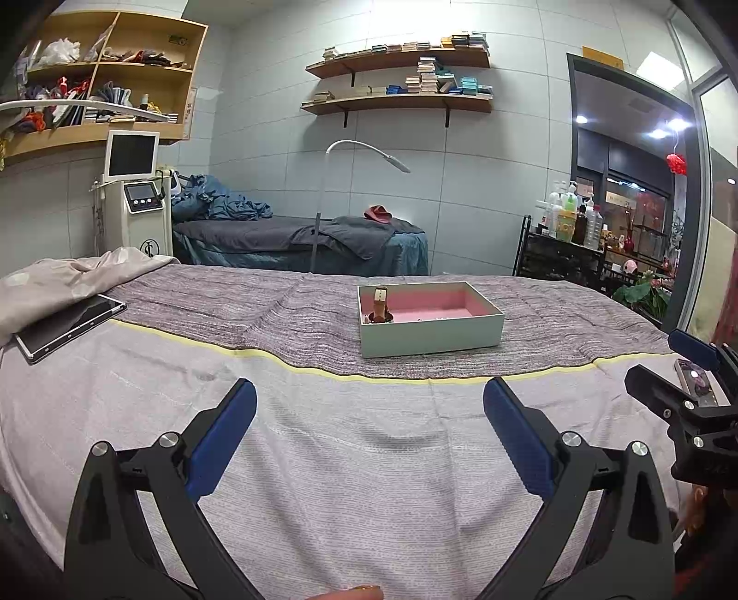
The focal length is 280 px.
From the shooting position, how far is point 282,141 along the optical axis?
1.920m

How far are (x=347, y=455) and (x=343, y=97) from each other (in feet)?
6.525

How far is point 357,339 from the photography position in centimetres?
41.0

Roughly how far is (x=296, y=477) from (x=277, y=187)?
7.309ft

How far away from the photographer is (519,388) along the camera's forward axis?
0.919 feet

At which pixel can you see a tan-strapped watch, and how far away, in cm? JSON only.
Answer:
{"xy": [380, 306], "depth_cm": 42.9}

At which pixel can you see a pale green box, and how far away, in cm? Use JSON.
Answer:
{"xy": [431, 334], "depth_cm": 36.0}

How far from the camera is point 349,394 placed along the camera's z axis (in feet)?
0.938

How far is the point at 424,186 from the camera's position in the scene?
155.8cm

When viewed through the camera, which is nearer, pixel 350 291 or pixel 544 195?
pixel 350 291

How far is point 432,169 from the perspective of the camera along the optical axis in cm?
150.8

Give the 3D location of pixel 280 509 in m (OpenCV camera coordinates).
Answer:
(-0.060, 0.143, 0.147)

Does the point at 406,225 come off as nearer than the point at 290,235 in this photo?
No

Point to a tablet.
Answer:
(69, 325)

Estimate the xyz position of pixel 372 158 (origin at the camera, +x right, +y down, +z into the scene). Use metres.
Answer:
(0.030, -0.888, 1.650)

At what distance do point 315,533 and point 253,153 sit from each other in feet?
8.451

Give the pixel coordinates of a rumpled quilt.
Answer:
(69,276)

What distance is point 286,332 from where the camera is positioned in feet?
1.316

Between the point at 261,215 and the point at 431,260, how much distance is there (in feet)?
3.960

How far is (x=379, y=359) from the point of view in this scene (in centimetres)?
36.2
